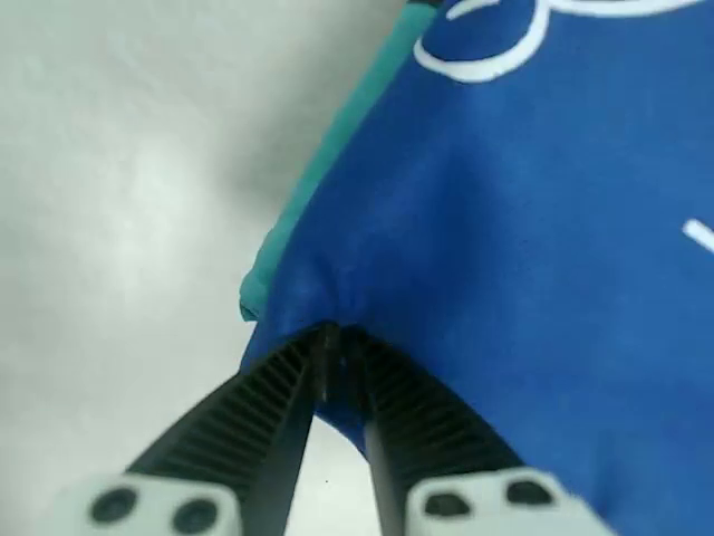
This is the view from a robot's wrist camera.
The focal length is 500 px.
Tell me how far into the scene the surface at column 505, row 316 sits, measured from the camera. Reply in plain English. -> The surface at column 505, row 316 has a depth from the camera of 15.2 centimeters.
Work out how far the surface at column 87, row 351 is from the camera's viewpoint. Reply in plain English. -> In camera coordinates, the surface at column 87, row 351 has a depth of 19.6 centimeters.
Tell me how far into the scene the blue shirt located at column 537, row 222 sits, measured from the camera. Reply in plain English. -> Seen from the camera, the blue shirt located at column 537, row 222 lies at a depth of 14.8 centimeters.
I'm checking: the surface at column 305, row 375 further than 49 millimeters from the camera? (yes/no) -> yes
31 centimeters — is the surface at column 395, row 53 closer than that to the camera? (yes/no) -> yes
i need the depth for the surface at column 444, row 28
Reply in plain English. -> Seen from the camera, the surface at column 444, row 28 lies at a depth of 14.0 centimeters.
